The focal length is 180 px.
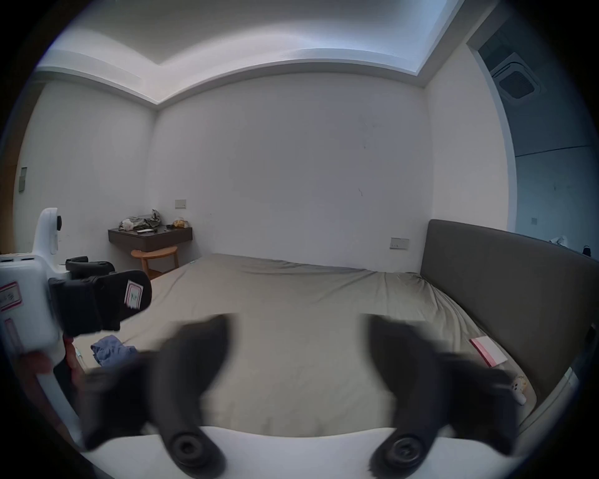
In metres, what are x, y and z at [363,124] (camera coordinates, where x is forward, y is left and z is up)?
(1.232, -0.544, 0.973)

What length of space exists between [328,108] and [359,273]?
142.9cm

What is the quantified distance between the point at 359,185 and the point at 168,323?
1527mm

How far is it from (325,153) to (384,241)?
2.891ft

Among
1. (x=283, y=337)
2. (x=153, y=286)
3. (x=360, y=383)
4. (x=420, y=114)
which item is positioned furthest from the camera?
(x=420, y=114)

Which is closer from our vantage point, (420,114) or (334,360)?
(334,360)

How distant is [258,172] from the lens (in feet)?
4.756

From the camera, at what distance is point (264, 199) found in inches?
58.26

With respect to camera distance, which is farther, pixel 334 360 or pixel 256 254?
pixel 256 254

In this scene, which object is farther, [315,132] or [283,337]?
[315,132]

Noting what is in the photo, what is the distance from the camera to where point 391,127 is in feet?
3.904

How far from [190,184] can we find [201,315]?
1472 millimetres

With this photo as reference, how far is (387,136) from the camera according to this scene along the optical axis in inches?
47.76

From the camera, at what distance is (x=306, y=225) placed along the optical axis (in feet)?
4.794

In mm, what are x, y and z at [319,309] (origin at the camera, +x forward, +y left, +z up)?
(839, -100, -350)

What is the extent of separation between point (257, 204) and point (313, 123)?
0.863 m

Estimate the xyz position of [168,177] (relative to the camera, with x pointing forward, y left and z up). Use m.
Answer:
(1.619, 1.524, 0.727)

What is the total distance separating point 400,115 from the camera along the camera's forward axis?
1150 mm

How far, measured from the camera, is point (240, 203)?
152.5 cm

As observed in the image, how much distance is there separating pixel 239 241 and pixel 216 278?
55.2 cm

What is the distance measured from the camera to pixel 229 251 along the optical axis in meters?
1.623

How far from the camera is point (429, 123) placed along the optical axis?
110.2 cm

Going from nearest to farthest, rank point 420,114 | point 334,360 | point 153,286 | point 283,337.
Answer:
point 334,360 < point 283,337 < point 153,286 < point 420,114
